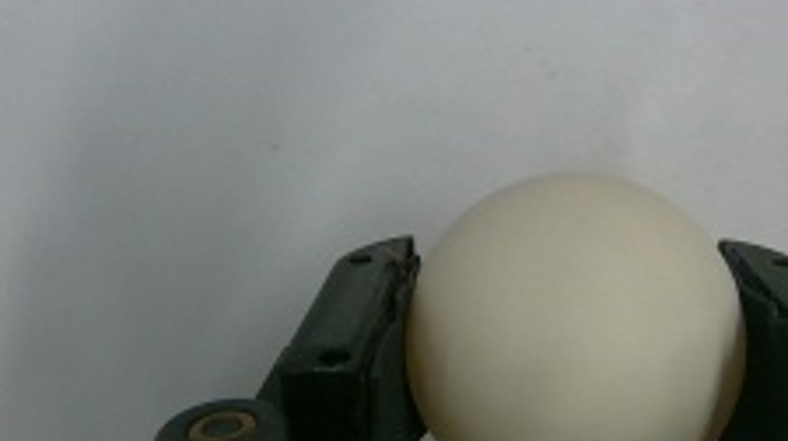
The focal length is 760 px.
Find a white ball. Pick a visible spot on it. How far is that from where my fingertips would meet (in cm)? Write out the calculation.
Where the fingertips would meet: pixel (558, 327), depth ~ 11.4 cm
White ball: pixel (572, 327), depth ~ 6.8 cm
Ahead = object depth - fingertip depth = 6.8 - 11.4 = -4.6 cm
Right of the fingertips ~ -0.3 cm
Down from the fingertips ~ -0.3 cm
Distance = sqrt(ahead**2 + right**2 + down**2) = sqrt((-4.6)**2 + (-0.3)**2 + (-0.3)**2) = 4.6 cm
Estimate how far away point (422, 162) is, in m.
0.145
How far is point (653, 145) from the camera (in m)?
0.148
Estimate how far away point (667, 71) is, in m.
0.148
